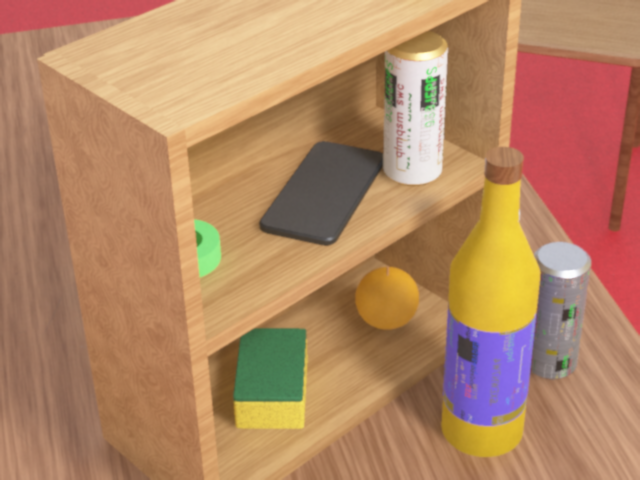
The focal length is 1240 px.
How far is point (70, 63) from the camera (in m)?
0.917
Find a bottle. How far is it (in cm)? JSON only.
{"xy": [491, 320], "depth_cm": 103.6}
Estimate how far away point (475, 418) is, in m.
1.106
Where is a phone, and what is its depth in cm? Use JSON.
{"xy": [322, 193], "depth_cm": 109.9}
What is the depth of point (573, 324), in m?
1.170
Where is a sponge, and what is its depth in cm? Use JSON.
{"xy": [271, 378], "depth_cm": 114.0}
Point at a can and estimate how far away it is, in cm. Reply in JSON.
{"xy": [559, 309], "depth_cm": 115.5}
